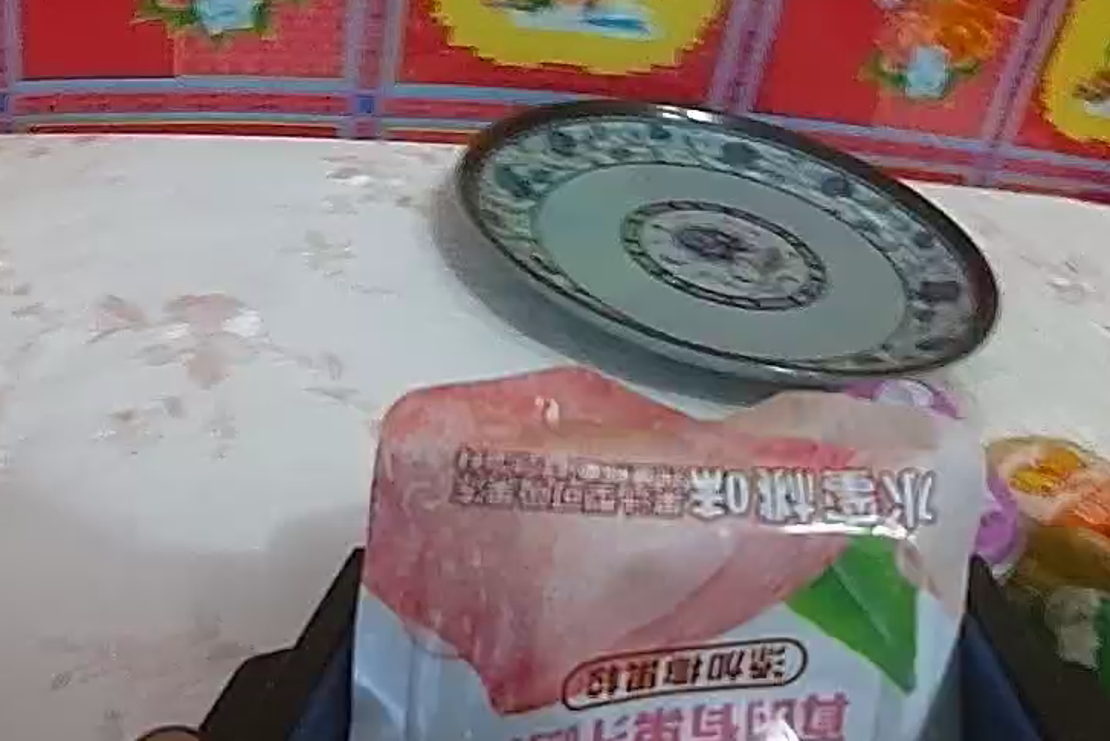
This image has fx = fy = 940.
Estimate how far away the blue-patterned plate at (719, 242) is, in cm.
29.1
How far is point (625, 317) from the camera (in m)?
0.234
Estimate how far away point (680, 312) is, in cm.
26.4
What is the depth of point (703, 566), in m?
0.098
